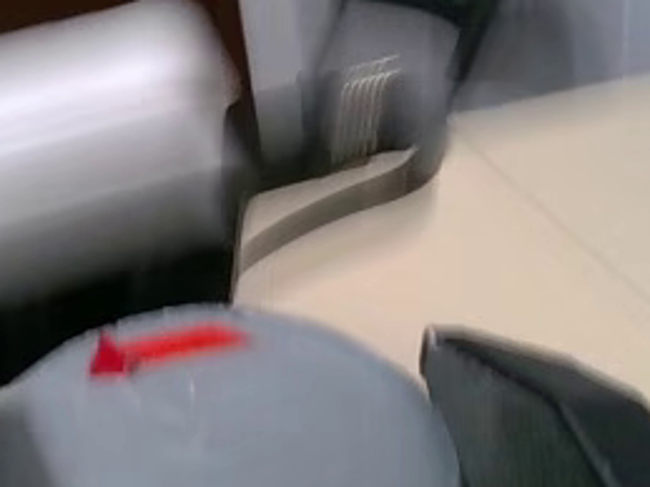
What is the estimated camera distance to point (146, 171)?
0.390ft

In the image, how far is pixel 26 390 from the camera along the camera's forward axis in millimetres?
94

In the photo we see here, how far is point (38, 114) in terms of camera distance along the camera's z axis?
11.3cm

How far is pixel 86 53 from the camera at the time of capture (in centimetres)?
12.0

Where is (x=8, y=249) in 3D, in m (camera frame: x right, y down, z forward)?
(-0.037, 0.001, 0.114)

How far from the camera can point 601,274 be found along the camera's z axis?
1.716ft

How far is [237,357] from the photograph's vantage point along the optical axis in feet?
0.324

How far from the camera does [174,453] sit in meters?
0.087

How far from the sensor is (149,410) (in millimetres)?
92

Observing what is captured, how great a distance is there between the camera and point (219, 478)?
85 millimetres

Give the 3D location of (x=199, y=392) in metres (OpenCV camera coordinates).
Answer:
(-0.012, 0.014, 0.094)
